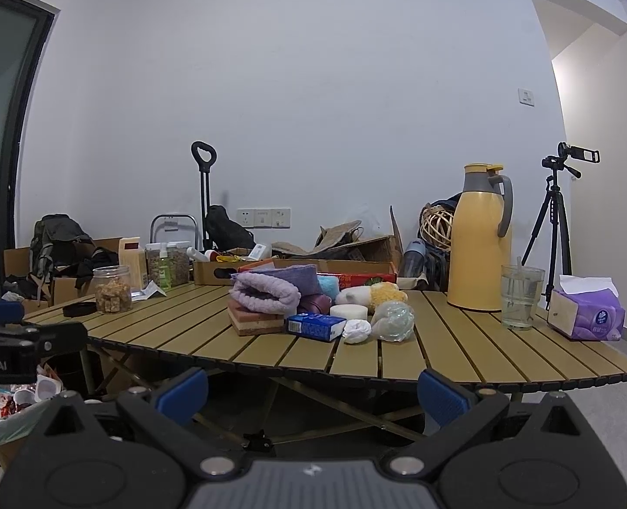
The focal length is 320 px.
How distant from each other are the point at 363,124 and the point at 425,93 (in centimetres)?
34.3

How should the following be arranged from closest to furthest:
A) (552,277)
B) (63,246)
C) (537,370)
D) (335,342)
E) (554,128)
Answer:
(537,370) → (335,342) → (552,277) → (554,128) → (63,246)

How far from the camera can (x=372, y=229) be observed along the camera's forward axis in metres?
1.332

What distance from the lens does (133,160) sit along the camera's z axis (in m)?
1.556

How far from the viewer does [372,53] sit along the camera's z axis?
1330mm

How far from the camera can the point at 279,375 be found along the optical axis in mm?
349

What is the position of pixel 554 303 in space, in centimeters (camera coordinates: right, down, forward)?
(43.5, 7.4, 46.0)

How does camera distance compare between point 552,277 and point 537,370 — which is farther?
point 552,277

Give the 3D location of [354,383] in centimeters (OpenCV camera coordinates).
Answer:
(4.5, 13.8, 32.5)

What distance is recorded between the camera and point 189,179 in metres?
1.518

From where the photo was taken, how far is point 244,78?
143.3cm

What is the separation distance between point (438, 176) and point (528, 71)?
2.792 feet

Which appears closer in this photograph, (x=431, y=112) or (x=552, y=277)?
(x=552, y=277)

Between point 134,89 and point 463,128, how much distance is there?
1.788 metres

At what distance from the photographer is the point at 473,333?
0.460 metres

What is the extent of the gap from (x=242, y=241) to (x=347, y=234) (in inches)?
16.45

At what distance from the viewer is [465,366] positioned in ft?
1.121

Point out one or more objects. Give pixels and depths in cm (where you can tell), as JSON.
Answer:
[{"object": "purple towel", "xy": [265, 290], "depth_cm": 46.4}, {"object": "clear mesh puff", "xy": [393, 321]}, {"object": "red box", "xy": [356, 280], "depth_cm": 62.1}, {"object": "yellow thermos", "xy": [480, 242], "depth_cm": 59.1}, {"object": "white crumpled wad", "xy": [356, 330], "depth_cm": 42.5}, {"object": "blue tissue pack", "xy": [315, 327], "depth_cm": 44.0}]
